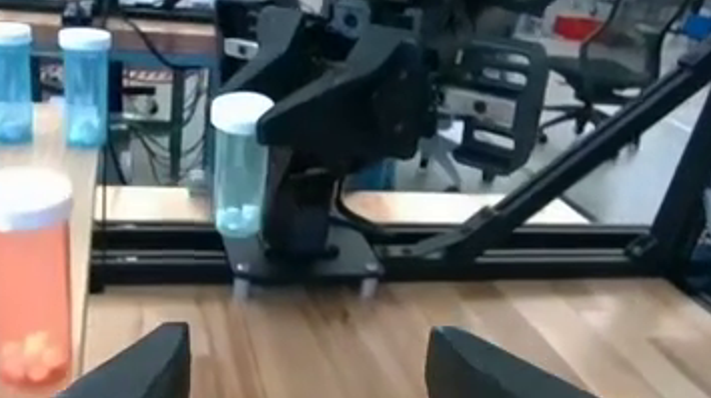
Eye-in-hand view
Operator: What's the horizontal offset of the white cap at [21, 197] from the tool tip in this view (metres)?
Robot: left: 0.073
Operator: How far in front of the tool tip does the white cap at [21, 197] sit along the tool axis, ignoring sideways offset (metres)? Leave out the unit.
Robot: 0.066
